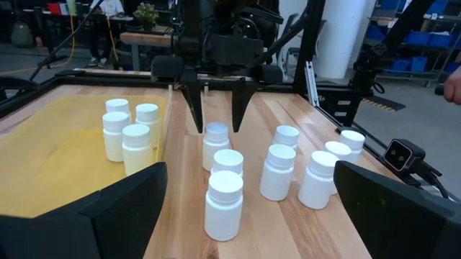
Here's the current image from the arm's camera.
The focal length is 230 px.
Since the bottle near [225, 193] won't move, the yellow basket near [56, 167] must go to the right in the image to meet it.
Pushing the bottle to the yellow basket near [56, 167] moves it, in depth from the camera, farther
